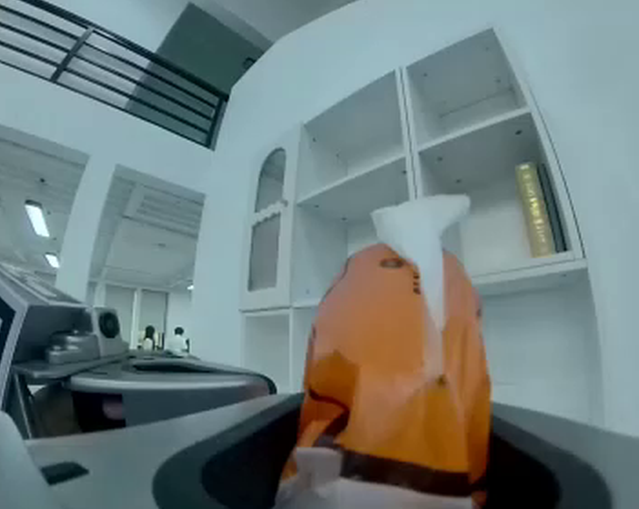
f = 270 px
Of the pair the surface at <212, 293> and the surface at <603, 60>, the one farther out is the surface at <212, 293>.
The estimated depth of the surface at <181, 93> from the camera is 248 cm.
Between the surface at <221, 139> and the surface at <235, 139>, the lens is nearest to the surface at <235, 139>.
A straight line from the surface at <181, 93> to the surface at <221, 139> would be 70 cm long.
How much farther the surface at <273, 160> is than the surface at <514, 315> from the camera: 49 cm.
The surface at <603, 60> and the surface at <212, 293> are 213 cm apart.
